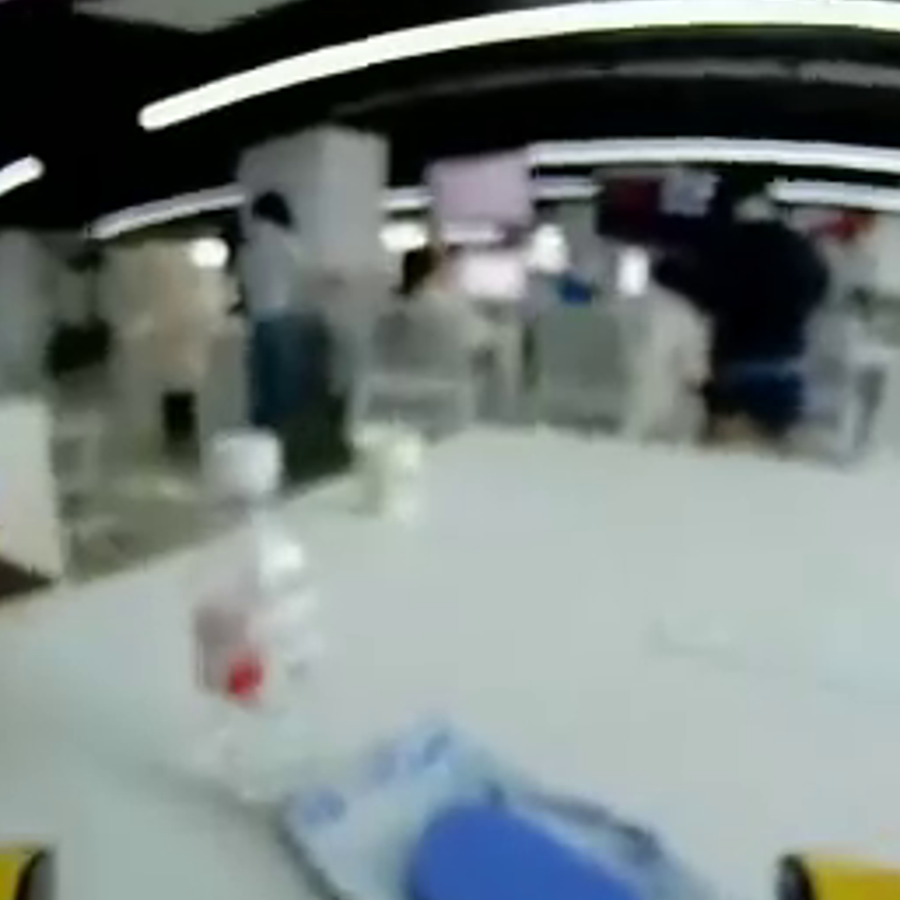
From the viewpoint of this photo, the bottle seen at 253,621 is 310 millimeters away.
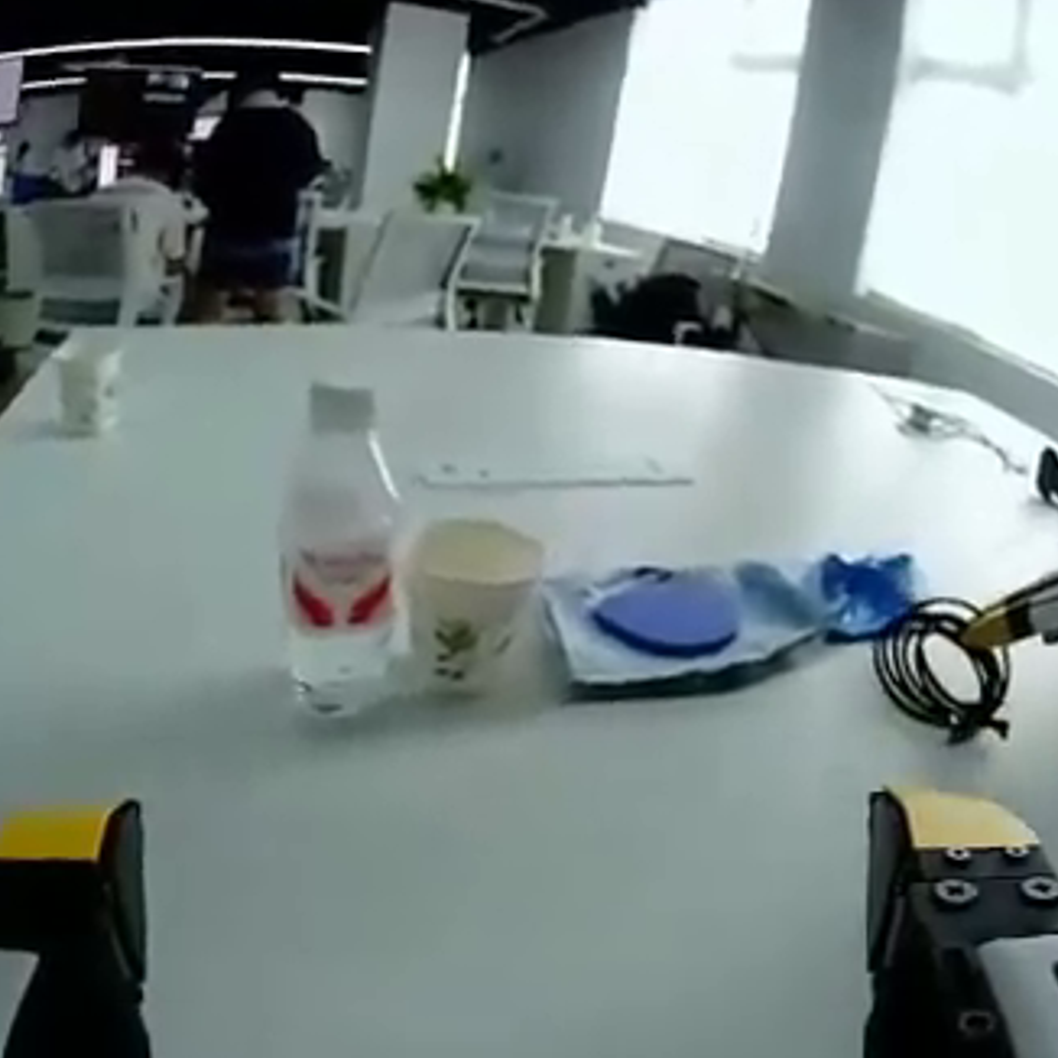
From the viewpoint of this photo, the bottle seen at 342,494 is 294 millimeters away.
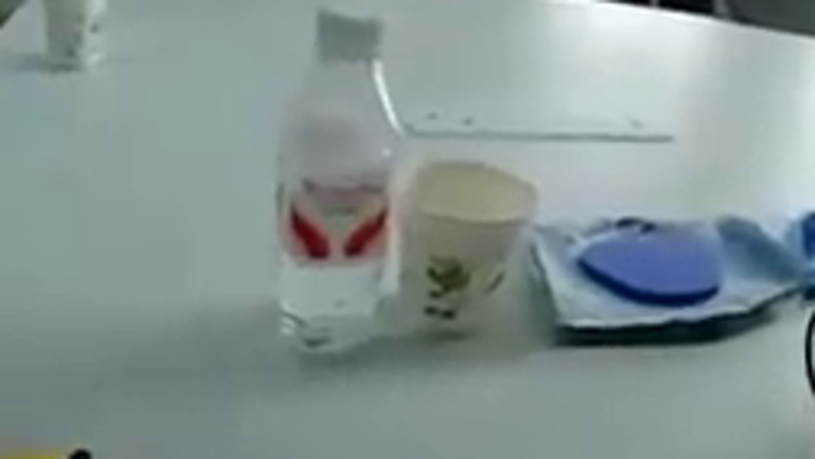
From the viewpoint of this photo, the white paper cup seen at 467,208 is 356 millimeters away.
